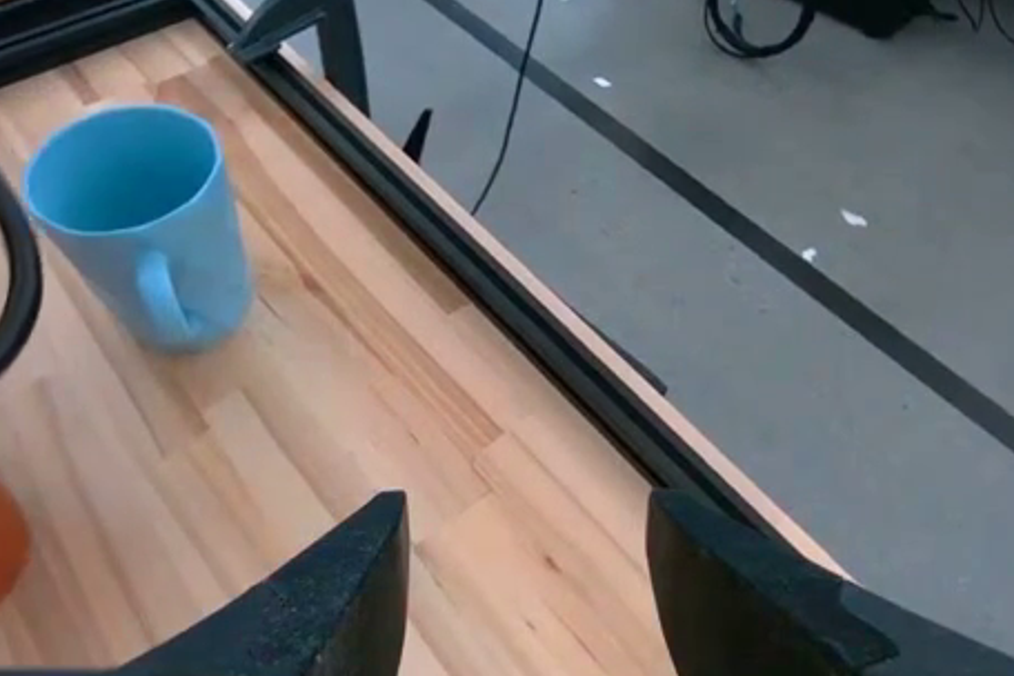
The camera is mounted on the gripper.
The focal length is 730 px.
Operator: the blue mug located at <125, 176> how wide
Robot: Approx. 7.7 centimetres
